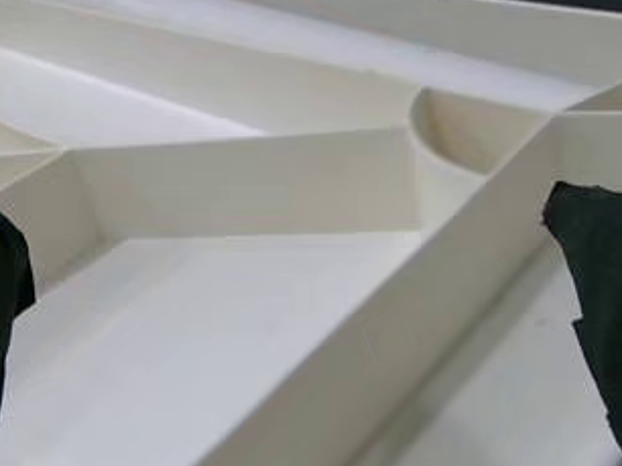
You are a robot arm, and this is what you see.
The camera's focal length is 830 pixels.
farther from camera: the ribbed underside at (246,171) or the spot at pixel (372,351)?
The ribbed underside at (246,171)
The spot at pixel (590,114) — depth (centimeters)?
20.6 centimeters
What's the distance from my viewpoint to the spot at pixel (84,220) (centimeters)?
25.1 centimeters
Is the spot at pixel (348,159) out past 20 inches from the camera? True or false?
False
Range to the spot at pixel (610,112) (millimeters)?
206 millimeters
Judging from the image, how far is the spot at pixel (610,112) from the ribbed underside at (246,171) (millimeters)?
94 millimeters
